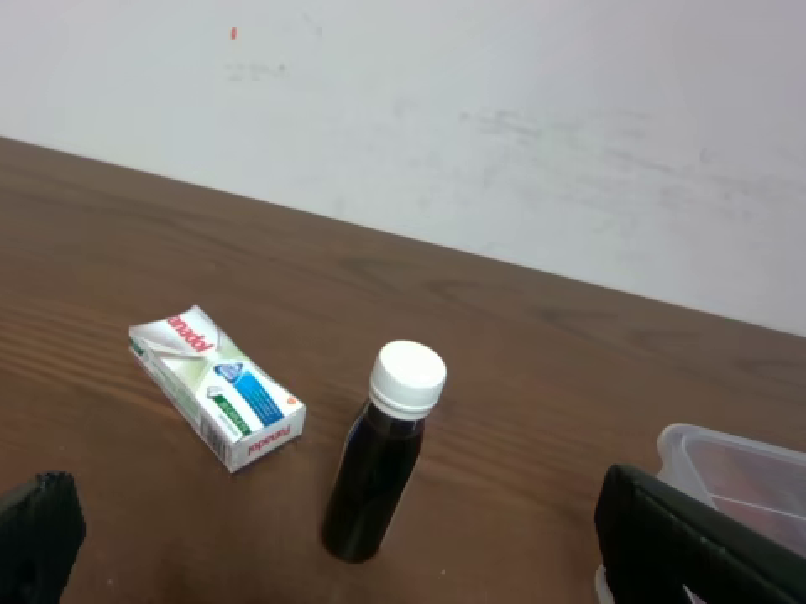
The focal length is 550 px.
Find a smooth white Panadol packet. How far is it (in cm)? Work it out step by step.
Pixel: (242, 411)
Edge pixels: (180, 410), (244, 355)
Apparent size = sqrt((244 - 180)**2 + (410 - 355)**2) = 84 px
True size ~ 4.8 cm
Distance from the camera = focal length * true size / apparent size = 550 * 4.8 / 84 = 31.4 cm
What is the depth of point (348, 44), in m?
0.523
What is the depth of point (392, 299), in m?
0.492
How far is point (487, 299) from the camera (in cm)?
52.8
